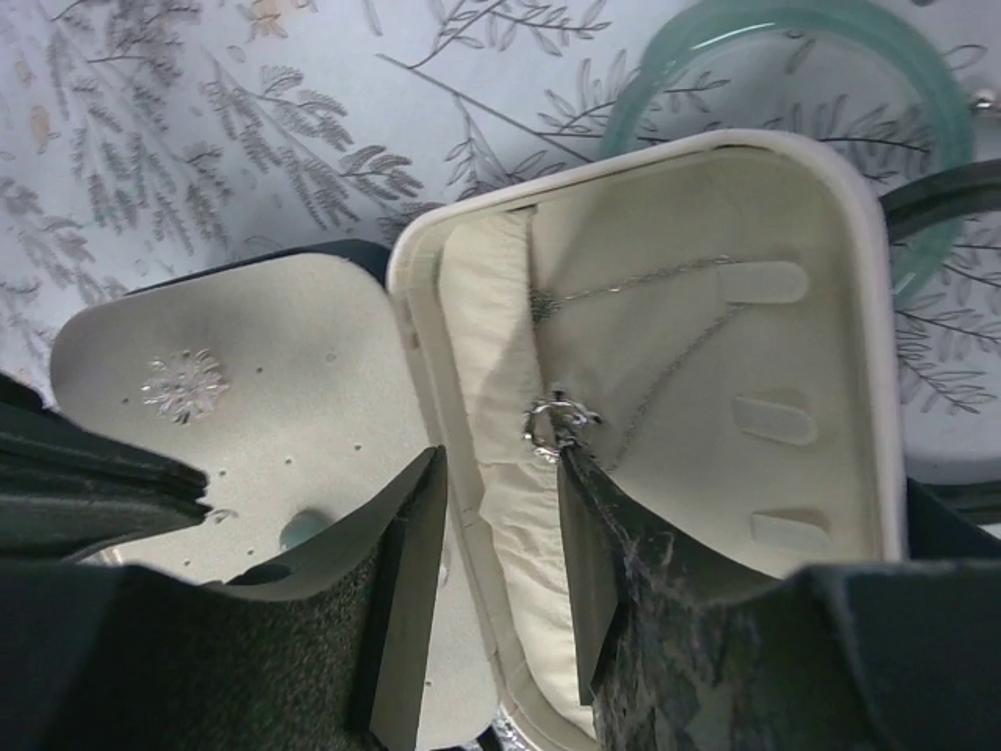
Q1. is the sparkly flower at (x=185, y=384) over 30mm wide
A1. no

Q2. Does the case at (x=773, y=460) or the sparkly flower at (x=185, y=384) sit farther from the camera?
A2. Looks like the sparkly flower.

